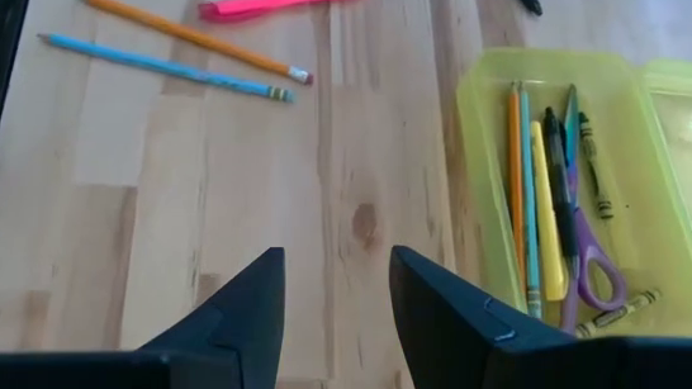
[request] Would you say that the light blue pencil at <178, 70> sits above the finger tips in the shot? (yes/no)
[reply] Yes.
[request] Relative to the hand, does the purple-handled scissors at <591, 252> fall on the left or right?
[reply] Right.
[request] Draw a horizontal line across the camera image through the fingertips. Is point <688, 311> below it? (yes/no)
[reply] Yes.
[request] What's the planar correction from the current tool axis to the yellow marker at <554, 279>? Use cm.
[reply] 15.8 centimetres right, 9.3 centimetres down.
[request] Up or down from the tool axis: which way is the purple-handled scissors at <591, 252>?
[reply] Down.
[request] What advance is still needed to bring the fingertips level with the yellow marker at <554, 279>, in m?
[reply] About 0.137 metres.
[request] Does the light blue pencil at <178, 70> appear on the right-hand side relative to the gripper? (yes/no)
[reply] No.
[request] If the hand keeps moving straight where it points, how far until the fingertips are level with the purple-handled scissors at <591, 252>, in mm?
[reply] About 163 millimetres.
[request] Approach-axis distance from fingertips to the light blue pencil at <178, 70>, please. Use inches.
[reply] About 8.4 inches.
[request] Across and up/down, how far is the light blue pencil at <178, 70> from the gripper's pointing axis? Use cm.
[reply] 9.9 centimetres left, 3.4 centimetres up.
